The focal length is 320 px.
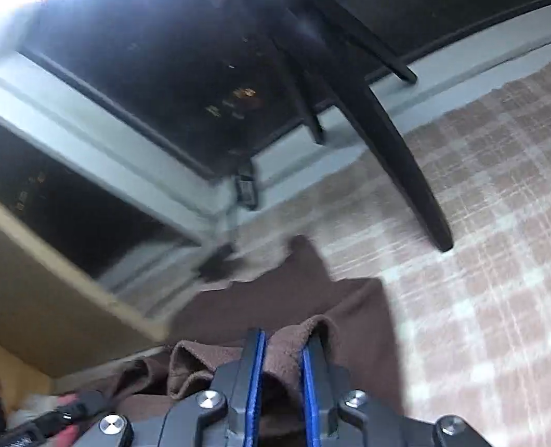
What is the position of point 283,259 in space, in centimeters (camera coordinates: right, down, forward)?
(0.6, 3.0, 26.7)

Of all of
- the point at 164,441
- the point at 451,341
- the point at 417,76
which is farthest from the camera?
the point at 417,76

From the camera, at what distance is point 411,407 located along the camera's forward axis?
5.74 inches

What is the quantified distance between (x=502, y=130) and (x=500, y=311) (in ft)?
0.45

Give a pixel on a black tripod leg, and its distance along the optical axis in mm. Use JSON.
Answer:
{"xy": [406, 184], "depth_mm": 163}

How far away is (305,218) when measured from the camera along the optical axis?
0.911 feet

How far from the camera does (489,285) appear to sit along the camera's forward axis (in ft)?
0.50

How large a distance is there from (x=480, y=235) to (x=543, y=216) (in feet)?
0.15

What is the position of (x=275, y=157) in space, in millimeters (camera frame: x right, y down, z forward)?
(0, -74, 353)

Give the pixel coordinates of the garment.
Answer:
(281, 293)

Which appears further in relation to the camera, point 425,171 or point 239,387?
point 425,171

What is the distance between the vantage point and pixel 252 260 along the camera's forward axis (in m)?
0.30

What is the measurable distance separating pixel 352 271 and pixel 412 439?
0.16 m

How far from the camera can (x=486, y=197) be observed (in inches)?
6.99

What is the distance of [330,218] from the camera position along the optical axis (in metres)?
0.26

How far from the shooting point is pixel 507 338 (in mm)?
130

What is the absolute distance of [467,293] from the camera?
159 mm

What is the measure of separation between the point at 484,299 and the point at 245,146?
310mm

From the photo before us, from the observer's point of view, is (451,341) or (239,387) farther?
(451,341)
